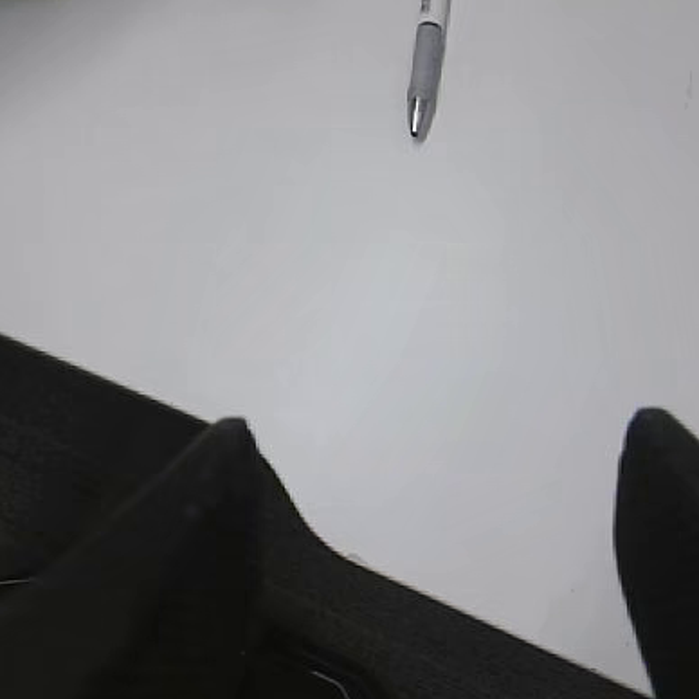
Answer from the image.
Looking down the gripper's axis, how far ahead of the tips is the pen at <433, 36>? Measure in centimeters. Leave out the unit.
30.3
